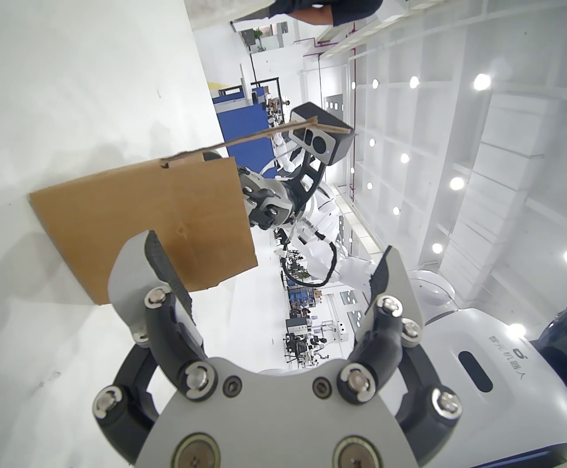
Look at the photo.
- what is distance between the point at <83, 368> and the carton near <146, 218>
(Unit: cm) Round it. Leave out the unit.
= 10
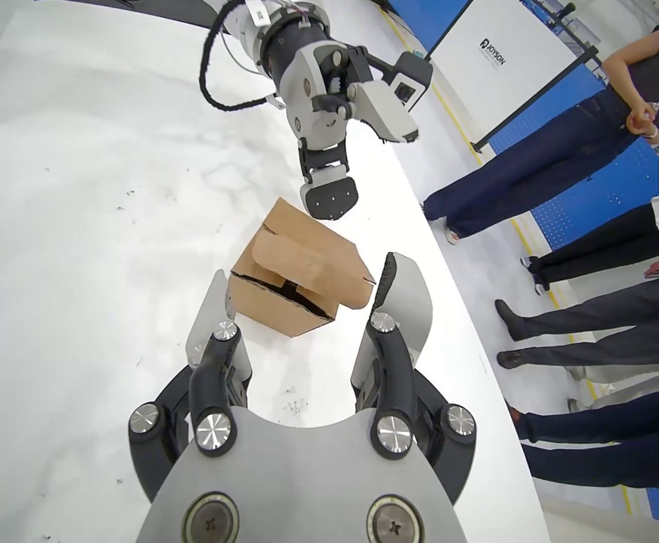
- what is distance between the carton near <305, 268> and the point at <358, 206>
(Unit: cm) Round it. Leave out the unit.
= 23
